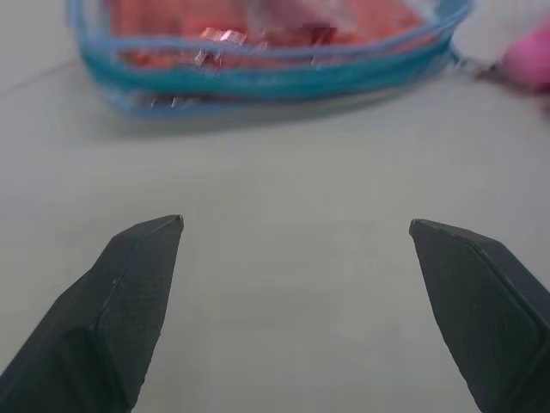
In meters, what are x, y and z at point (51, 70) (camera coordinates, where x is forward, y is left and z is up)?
(0.209, 0.140, 0.086)

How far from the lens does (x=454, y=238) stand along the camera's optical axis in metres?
0.078

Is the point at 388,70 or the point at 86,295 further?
the point at 388,70

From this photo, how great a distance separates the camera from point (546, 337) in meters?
0.054

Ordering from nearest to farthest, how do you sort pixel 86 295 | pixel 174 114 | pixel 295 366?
pixel 86 295 < pixel 295 366 < pixel 174 114

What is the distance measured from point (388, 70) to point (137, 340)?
0.628 feet

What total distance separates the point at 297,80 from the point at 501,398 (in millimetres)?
166

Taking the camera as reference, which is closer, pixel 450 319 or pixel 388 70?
pixel 450 319

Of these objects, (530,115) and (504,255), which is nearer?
(504,255)

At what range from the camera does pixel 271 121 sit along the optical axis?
0.183 metres

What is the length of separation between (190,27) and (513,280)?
22.7cm

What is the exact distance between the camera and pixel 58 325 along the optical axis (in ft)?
0.182

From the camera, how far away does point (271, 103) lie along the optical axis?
0.190 meters

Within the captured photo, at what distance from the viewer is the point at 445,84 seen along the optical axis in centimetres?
20.3

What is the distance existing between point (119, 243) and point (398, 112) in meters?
0.168

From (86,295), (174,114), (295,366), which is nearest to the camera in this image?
(86,295)

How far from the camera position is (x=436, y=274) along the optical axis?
0.280 ft

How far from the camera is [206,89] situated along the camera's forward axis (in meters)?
0.187

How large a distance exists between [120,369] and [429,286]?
0.075 metres

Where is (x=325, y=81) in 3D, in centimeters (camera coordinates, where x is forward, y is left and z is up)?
(18.9, -2.8, 7.1)

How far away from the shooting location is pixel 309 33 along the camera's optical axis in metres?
0.209

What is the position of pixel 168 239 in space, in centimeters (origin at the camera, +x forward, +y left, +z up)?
(8.9, 2.8, -0.8)

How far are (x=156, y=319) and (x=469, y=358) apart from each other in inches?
2.67
